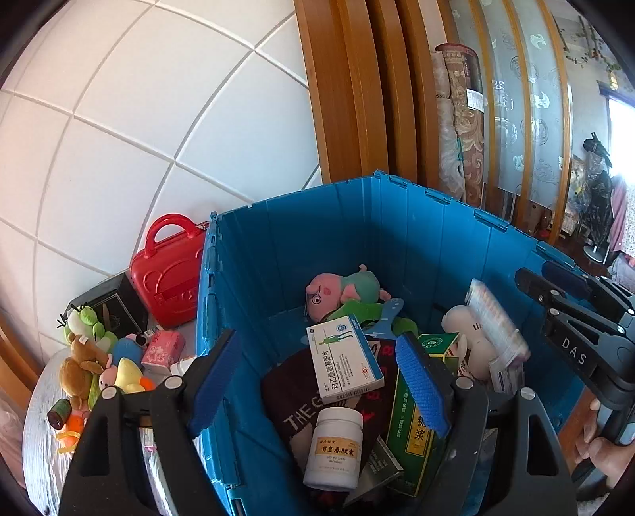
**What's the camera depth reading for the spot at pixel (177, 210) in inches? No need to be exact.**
Approx. 25 in.

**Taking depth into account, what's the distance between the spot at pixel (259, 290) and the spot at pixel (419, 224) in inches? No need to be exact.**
Approx. 15 in.

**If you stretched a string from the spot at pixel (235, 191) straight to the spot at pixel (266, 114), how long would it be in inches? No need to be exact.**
Approx. 10 in.

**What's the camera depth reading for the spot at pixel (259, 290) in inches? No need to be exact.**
Approx. 22 in.

